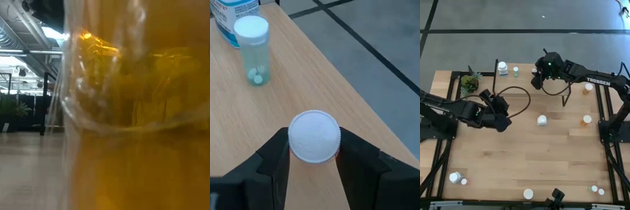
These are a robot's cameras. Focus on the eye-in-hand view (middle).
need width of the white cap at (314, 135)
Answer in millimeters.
25 mm

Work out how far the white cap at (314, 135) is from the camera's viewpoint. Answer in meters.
0.092 m

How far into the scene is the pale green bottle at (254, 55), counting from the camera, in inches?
6.0 in

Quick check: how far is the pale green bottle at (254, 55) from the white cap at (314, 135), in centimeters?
9.1 cm

